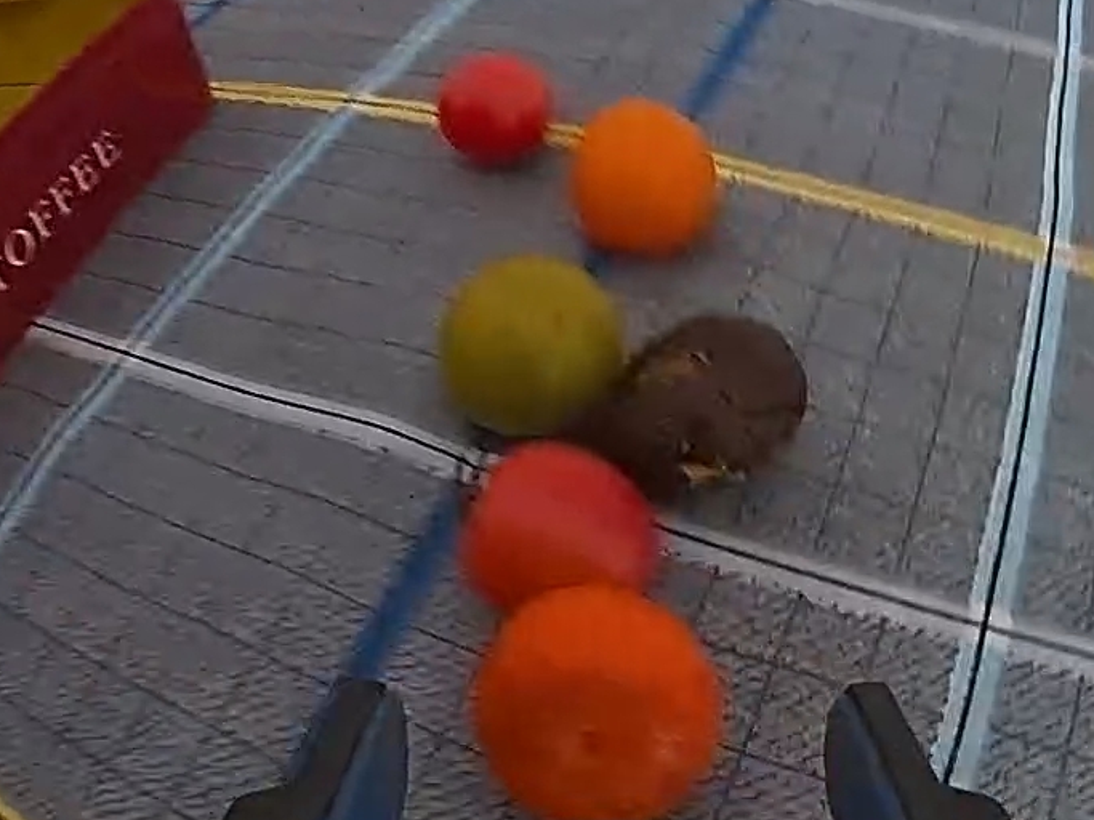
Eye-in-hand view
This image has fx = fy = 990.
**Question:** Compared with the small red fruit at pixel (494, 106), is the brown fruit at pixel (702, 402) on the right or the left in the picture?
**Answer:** right

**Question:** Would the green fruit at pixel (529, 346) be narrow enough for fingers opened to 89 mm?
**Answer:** Yes.

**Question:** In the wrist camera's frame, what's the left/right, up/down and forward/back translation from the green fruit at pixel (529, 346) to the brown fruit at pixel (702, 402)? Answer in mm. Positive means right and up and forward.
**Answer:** 31, -11, -8

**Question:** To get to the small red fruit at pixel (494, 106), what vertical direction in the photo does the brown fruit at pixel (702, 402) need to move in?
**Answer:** up

